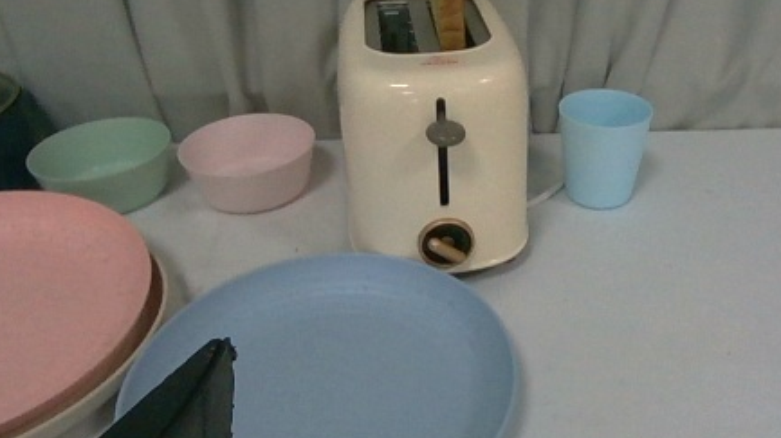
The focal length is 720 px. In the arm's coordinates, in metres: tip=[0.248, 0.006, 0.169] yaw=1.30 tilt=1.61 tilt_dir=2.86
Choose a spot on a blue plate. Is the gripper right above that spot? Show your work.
Blue plate: pixel (325, 390)
Spot straight below the gripper: below the picture
Gap right in the picture ≈ -0.084 m
Gap up in the picture ≈ 0.252 m
Picture right, in the arm's axes = (cos(yaw), sin(yaw)) = (cos(1.30), sin(1.30)) = (0.267, 0.964)
Picture up, in the arm's axes = (-sin(yaw), cos(yaw)) = (-0.964, 0.267)
Move = gap right × picture right + gap up × picture up = -0.084 × (0.267, 0.964) + 0.252 × (-0.964, 0.267) = (-0.265, -0.014) m
Target = tip + move = (0.248, 0.006) + (-0.265, -0.014) = (-0.017, -0.008) m
Distance to move = √((-0.265)² + (-0.014)²) = 0.265 m
Lined up (within 0.02 m)? 0.265 ≥ 0.02, so no
